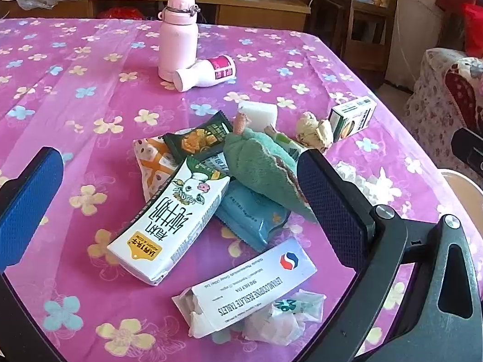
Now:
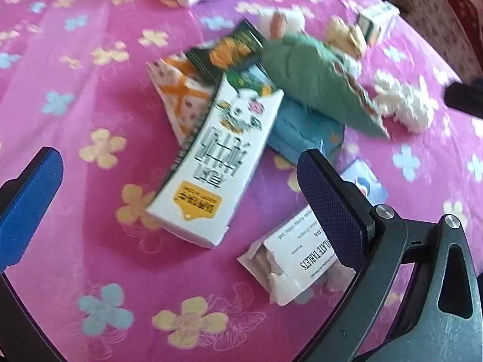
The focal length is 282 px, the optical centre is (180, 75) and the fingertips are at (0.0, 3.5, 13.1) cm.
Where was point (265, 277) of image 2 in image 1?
[188, 315]
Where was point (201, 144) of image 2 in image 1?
[156, 208]
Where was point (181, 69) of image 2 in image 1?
[159, 149]
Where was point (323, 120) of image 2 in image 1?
[269, 203]
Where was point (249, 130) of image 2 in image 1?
[194, 203]
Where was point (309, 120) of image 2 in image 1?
[255, 202]
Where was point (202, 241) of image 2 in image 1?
[145, 278]
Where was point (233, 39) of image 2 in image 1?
[204, 129]
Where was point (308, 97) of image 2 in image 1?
[251, 184]
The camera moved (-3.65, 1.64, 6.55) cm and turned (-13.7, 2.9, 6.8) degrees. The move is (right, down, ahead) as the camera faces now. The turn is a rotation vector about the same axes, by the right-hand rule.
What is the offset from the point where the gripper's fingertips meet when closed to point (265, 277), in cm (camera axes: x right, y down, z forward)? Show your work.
Match in image 1: (188, 315)
Lens distortion: too large to triangulate
Estimated depth ≈ 14.0 cm
Right of the camera ≈ 5.5 cm
Down from the camera ≈ 13.0 cm
Offset = (right, down, depth) - fingertips = (5.5, 13.0, 14.0) - (0.0, 3.5, 13.1) = (5.5, 9.5, 0.9) cm
If I closed now, would that point be between the fingertips? no
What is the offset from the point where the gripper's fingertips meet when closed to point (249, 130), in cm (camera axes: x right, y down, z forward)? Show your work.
Match in image 1: (194, 203)
Lens distortion: significant, but it mostly cancels in the depth
With the camera's turn undone = (194, 203) rotated by (13.7, -2.9, -6.8) degrees = (189, 127)
Parallax in x = 189 - 249 = -60 px
Pixels from centre = 189 - 180 = 9 px
Depth = (focal length * move right - pixels from centre * move ahead) / parallax = (282 * (-3.65) - 9 * 6.55) / (-60) = (-1029.3 - 58.95) / (-60) = -1088.25 / (-60) = 18.1 cm
Right of the camera ≈ 4.6 cm
Down from the camera ≈ 3.7 cm
Offset = (right, down, depth) - fingertips = (4.6, 3.7, 18.1) - (0.0, 3.5, 13.1) = (4.6, 0.2, 5.0) cm
If I closed now, would that point be between the fingertips? no
